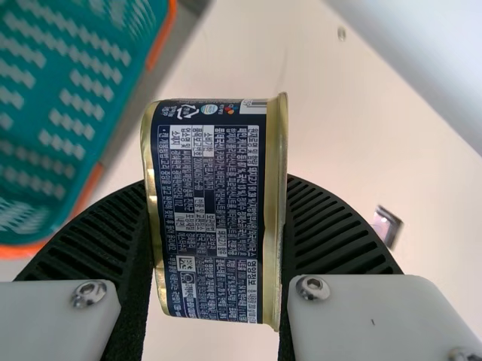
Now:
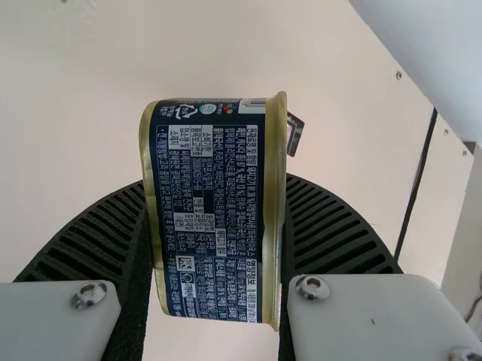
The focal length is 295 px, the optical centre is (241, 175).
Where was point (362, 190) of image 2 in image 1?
[434, 269]
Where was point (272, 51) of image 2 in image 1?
[377, 155]
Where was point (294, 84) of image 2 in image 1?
[390, 180]
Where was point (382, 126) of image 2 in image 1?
[459, 216]
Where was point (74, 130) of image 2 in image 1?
hidden
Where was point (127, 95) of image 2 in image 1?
hidden
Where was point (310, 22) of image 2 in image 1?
[409, 134]
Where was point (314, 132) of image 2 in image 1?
[400, 218]
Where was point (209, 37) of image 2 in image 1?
[336, 146]
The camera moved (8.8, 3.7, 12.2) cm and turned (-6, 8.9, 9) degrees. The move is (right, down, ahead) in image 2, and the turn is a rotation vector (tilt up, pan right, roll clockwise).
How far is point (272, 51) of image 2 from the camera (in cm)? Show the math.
Match in image 1: (377, 155)
Lens distortion: small
Corrected for the turn = (377, 155) rotated by (6, -8.9, -9) degrees = (320, 109)
Shift in y = 109 − 51 = 58 px
Pixels from centre = 109 − 175 = -66 px
Depth = (focal length × move down − pixels from centre × move ahead) ÷ shift = (295 × 3.7 − (-66) × 12.2) ÷ 58 = (1091.5 − (-805.2)) ÷ 58 = 1896.7 ÷ 58 = 32.7 cm
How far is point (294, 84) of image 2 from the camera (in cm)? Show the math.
Match in image 1: (390, 180)
Lens distortion: small
Corrected for the turn = (390, 180) rotated by (6, -8.9, -9) degrees = (334, 131)
Shift in y = 131 − 84 = 47 px
Pixels from centre = 131 − 175 = -44 px
Depth = (focal length × move down − pixels from centre × move ahead) ÷ shift = (295 × 3.7 − (-44) × 12.2) ÷ 47 = (1091.5 − (-536.8)) ÷ 47 = 1628.3 ÷ 47 = 34.6 cm
